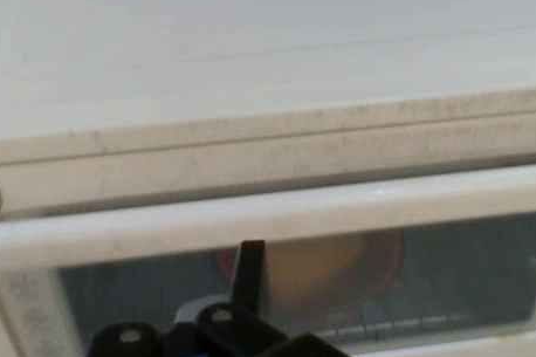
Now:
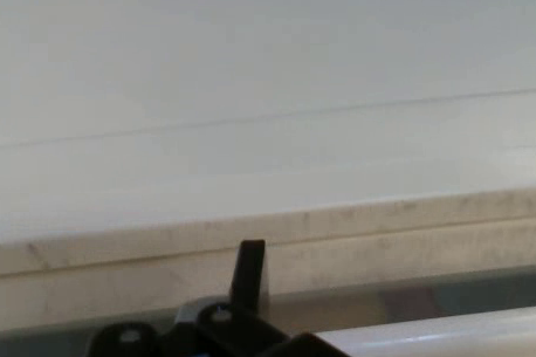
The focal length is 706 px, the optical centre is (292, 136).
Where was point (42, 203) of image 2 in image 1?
[101, 108]
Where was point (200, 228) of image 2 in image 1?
[213, 124]
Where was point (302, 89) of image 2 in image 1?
[288, 35]
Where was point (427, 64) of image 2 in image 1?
[383, 18]
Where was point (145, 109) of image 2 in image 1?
[170, 49]
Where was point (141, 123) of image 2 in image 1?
[167, 59]
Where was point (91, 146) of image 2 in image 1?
[133, 74]
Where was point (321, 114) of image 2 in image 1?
[301, 51]
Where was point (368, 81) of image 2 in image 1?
[337, 29]
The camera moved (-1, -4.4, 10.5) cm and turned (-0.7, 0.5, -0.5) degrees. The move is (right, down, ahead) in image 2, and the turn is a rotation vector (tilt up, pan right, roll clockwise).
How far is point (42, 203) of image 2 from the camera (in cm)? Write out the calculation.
In image 1: (101, 108)
Lens distortion: small
Without the rotation = (101, 108) rotated by (0.7, -0.5, 0.5) degrees = (95, 98)
Disparity in y = 98 - 203 = -105 px
Pixels from centre = 98 - 136 = -38 px
Depth = (focal length × move down - pixels from centre × move ahead) / disparity = (706 × (-4.4) - (-38) × 10.5) / (-105) = (-3106.4 - (-399)) / (-105) = -2707.4 / (-105) = 25.8 cm
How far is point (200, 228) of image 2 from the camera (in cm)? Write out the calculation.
In image 1: (213, 124)
Lens distortion: small
Without the rotation = (213, 124) rotated by (0.7, -0.5, 0.5) degrees = (207, 115)
Disparity in y = 115 - 228 = -113 px
Pixels from centre = 115 - 136 = -21 px
Depth = (focal length × move down - pixels from centre × move ahead) / disparity = (706 × (-4.4) - (-21) × 10.5) / (-113) = (-3106.4 - (-220.5)) / (-113) = -2885.9 / (-113) = 25.5 cm
